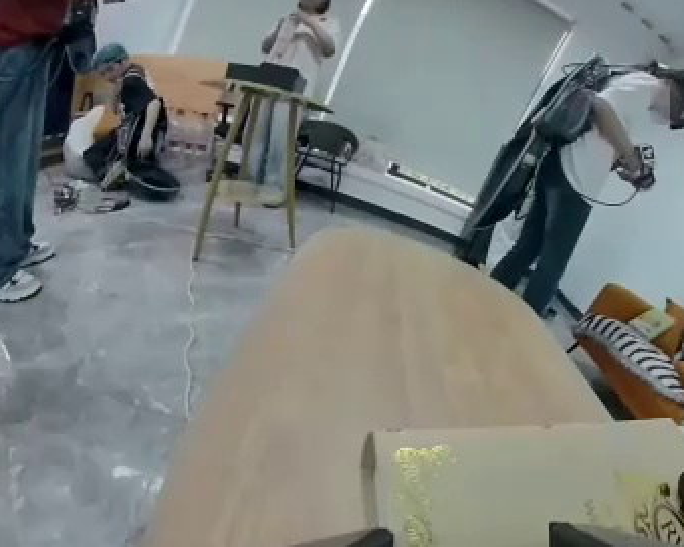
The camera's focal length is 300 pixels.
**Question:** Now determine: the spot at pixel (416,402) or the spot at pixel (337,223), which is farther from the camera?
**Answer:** the spot at pixel (337,223)

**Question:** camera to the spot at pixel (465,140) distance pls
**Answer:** 2.80 m

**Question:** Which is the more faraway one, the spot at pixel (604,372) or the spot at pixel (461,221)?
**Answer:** the spot at pixel (461,221)

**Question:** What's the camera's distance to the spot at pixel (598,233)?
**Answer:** 2.27 m

